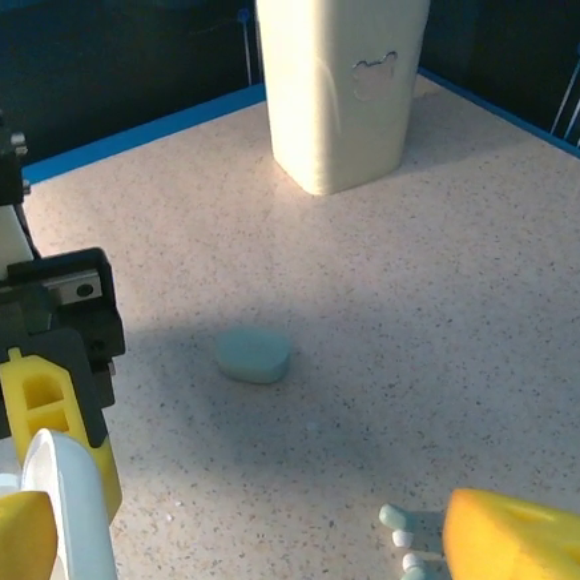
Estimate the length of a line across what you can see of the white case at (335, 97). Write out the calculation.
Physical span: about 14.6 cm
Edges: (268, 97), (411, 97)
Span in the image = 411 - 268 = 143 px
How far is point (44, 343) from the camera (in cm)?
15.9
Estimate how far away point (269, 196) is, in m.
0.57
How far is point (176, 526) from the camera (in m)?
0.35
